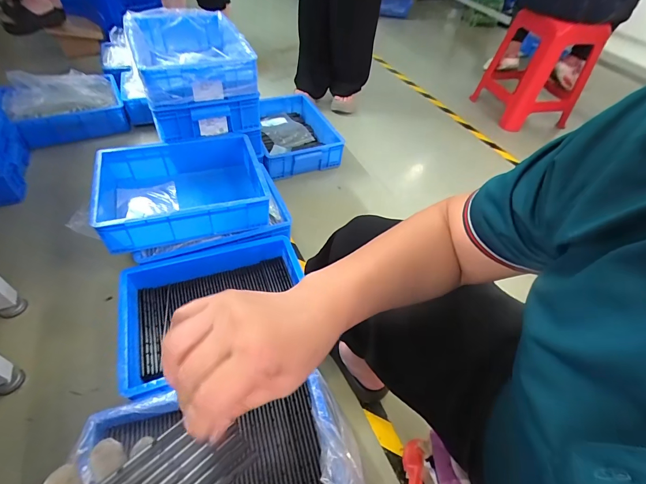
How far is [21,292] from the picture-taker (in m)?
0.845

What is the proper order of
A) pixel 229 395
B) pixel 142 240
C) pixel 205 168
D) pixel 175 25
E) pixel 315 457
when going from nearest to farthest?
pixel 229 395 → pixel 315 457 → pixel 142 240 → pixel 205 168 → pixel 175 25

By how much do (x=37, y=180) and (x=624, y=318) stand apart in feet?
5.482

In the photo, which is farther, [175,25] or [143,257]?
[175,25]

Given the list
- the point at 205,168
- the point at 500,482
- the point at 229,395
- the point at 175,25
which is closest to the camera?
the point at 229,395

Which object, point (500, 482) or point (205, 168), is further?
point (205, 168)

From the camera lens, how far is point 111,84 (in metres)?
1.527

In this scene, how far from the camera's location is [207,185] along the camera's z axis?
1.040m

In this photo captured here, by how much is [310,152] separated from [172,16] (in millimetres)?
657

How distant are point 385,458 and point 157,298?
63.3 centimetres

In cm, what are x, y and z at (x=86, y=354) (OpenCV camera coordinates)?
(-53.3, 25.3, 76.4)

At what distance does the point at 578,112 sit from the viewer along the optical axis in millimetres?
1641

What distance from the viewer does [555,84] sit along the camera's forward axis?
4.807 ft

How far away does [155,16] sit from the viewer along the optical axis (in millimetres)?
1157

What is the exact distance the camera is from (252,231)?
91.4cm

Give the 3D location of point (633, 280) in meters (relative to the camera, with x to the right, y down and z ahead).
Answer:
(0.168, 0.021, 0.183)

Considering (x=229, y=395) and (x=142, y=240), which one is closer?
(x=229, y=395)

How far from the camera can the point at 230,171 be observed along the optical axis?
42.59 inches

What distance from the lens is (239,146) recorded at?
1.065 meters

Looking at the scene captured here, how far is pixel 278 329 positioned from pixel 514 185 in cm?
22.3

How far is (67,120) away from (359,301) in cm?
153.2

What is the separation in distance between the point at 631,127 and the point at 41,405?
3.258 feet

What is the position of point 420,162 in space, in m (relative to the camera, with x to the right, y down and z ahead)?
(0.585, -0.475, 2.028)
